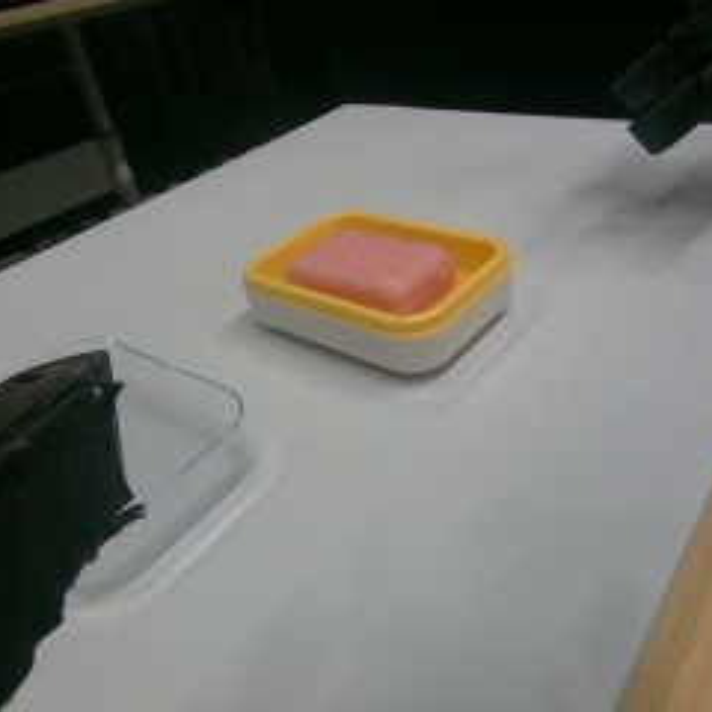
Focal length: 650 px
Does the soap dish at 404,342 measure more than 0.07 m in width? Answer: yes
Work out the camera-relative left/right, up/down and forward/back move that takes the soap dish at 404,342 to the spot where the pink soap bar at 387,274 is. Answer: 0.008 m left; 0.034 m up; 0.020 m forward
